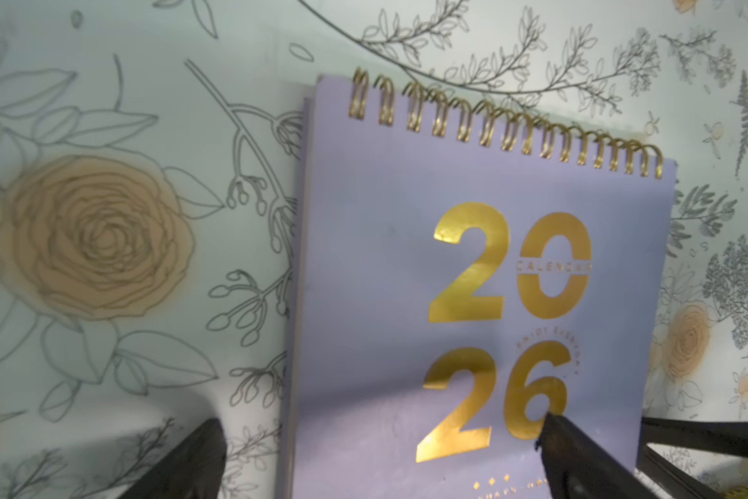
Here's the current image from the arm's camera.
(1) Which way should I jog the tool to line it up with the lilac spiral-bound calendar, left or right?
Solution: Right.
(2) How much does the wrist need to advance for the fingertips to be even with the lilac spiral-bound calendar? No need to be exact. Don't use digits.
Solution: Five centimetres.
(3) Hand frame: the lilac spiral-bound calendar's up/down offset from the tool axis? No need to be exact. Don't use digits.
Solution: Four centimetres up.
